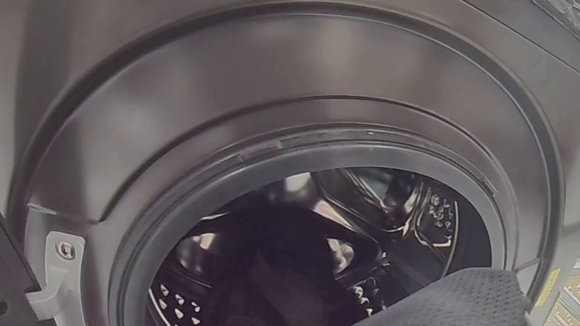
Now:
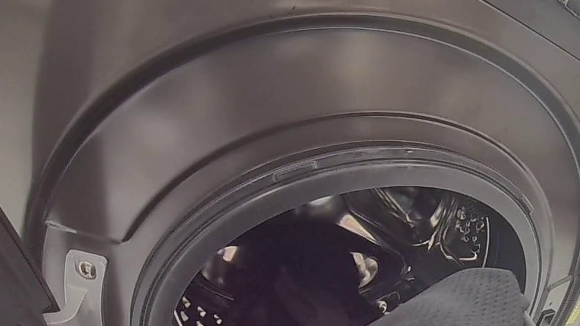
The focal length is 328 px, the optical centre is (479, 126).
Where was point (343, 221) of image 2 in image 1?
[318, 207]
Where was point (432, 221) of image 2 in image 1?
[406, 207]
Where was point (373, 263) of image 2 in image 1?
[349, 249]
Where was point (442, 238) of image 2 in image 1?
[417, 224]
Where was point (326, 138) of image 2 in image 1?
[290, 120]
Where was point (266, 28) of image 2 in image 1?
[233, 15]
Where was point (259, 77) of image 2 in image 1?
[226, 62]
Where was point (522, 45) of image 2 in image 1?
[481, 32]
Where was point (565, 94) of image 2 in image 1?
[525, 80]
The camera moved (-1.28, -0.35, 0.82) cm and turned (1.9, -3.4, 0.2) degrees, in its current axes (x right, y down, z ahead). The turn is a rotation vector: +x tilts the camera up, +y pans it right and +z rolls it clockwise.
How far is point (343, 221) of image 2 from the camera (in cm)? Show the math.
Match in image 1: (318, 207)
Lens distortion: too large to triangulate
Depth by eye ≈ 46.8 cm
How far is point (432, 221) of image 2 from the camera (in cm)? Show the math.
Match in image 1: (406, 207)
Lens distortion: small
Without the rotation = (406, 207) rotated by (-1.9, 3.4, -0.2) degrees = (426, 218)
Parallax in x = 426 - 432 = -6 px, too small to triangulate
Depth by eye ≈ 58.5 cm
